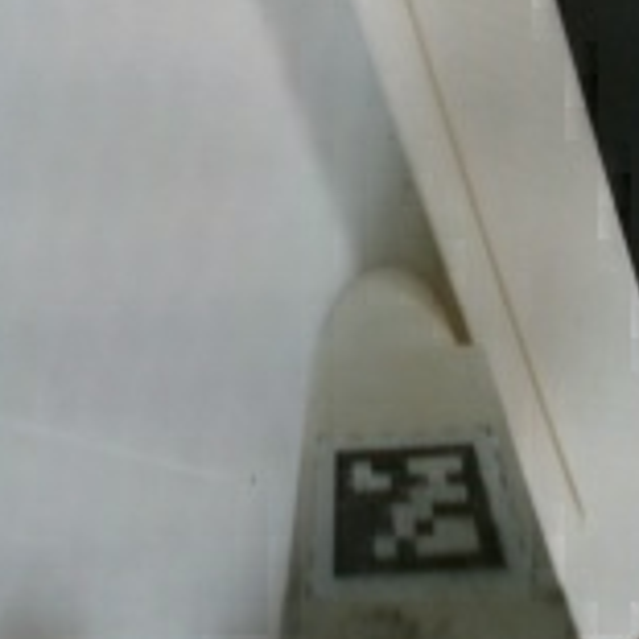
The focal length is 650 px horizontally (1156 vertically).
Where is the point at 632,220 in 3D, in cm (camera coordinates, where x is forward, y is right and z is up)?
(14.0, 6.9, 1.2)

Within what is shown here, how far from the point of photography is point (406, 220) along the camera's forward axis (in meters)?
0.14

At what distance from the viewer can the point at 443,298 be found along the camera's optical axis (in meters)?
0.14

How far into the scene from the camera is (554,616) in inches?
2.42

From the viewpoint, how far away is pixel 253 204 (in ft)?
0.45

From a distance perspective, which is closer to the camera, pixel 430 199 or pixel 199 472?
pixel 430 199

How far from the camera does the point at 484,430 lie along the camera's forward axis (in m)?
0.08

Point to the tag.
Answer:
[418, 505]

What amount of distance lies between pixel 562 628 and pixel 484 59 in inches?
2.49

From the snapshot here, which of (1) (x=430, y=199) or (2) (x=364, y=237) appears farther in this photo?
(2) (x=364, y=237)

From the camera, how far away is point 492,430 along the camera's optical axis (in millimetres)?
83

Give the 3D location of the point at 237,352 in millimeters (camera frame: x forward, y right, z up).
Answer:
(141, -18, -4)

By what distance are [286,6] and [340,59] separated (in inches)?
0.47

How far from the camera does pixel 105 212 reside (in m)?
0.14

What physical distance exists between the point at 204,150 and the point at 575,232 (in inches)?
2.87

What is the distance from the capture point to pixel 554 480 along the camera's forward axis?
0.392 ft

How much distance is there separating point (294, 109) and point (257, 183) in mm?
12
